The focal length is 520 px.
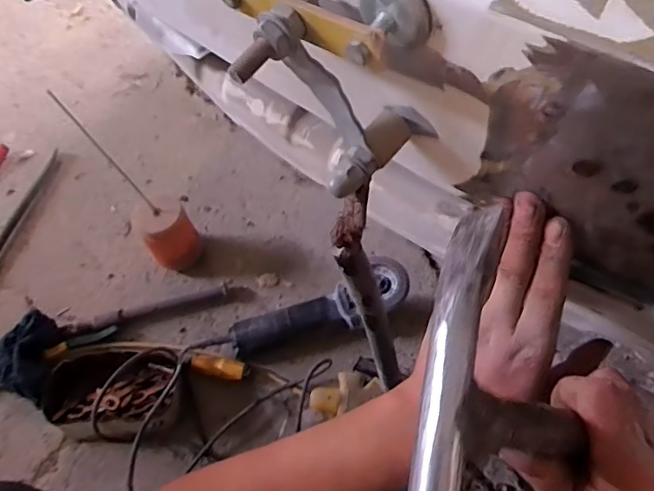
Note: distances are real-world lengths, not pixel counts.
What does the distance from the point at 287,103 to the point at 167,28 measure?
129 mm

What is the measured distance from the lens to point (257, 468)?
35.4 cm

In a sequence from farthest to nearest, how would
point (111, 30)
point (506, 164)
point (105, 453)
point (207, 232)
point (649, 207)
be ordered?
point (111, 30)
point (207, 232)
point (105, 453)
point (506, 164)
point (649, 207)

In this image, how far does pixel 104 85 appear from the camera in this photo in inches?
46.73

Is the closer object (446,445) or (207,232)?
(446,445)

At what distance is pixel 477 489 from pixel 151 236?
0.61m

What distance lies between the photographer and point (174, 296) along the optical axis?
918 millimetres

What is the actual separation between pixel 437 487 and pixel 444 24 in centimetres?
17.8

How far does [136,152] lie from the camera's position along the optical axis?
109.2 cm

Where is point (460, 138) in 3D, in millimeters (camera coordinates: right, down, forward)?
(68, -54, 265)

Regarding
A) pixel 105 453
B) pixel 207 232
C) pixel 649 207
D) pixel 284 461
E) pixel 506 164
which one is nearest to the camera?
pixel 649 207

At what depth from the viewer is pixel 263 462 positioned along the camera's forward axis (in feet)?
1.17

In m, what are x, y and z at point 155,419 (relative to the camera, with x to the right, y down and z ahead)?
(-0.244, 0.248, 0.739)

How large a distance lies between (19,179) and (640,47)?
112.6cm

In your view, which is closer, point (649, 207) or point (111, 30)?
point (649, 207)

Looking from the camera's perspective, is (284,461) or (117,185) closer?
(284,461)

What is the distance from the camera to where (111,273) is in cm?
92.2

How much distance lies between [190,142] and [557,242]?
3.065 feet

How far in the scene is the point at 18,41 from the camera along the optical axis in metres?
1.24

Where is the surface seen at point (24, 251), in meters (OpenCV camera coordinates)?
(-0.551, 0.012, 0.946)

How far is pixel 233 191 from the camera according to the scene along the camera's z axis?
1.02 meters

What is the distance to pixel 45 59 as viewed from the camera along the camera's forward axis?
4.025 ft

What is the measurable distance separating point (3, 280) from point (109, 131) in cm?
37.3
